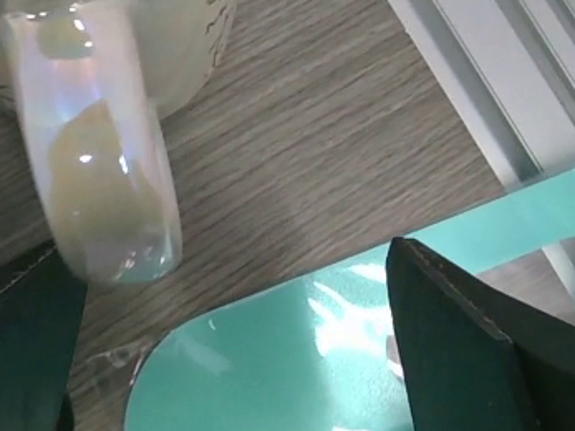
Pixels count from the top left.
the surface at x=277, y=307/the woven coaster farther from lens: No woven coaster in this image
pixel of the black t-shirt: No black t-shirt visible
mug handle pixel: x=101, y=179
